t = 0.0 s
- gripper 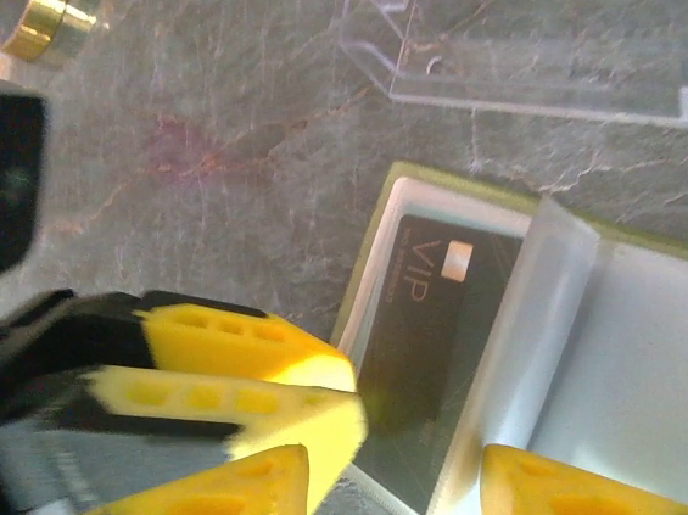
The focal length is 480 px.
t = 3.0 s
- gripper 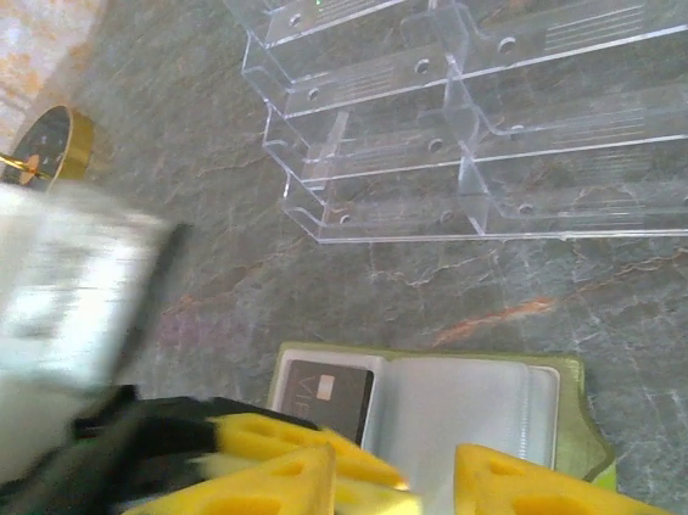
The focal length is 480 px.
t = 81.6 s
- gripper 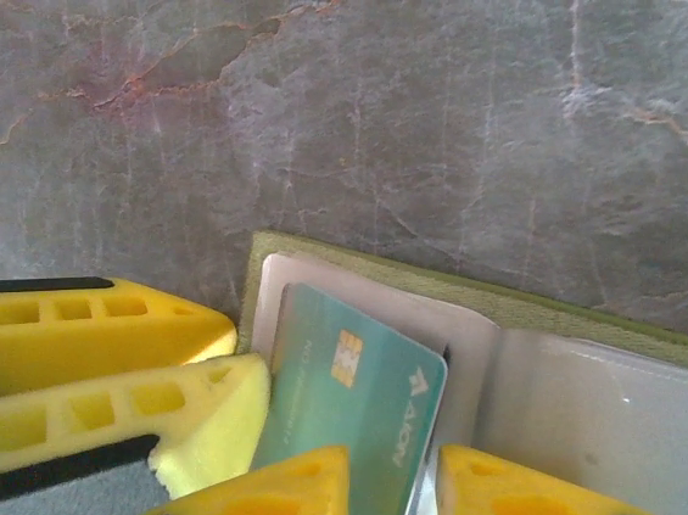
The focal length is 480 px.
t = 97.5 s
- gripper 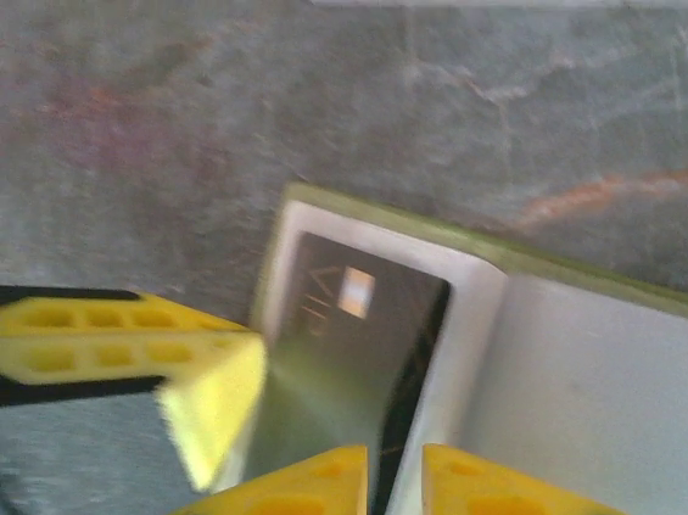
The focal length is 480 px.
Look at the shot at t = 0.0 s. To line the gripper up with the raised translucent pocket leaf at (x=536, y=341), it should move 36 millimetres right and 8 millimetres up.
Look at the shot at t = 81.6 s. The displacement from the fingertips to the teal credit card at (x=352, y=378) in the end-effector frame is 10 millimetres left, 10 millimetres up and 16 millimetres forward.
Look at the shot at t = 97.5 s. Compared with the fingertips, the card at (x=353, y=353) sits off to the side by 11 millimetres left.
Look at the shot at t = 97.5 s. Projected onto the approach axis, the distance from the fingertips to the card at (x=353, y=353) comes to 35 millimetres.
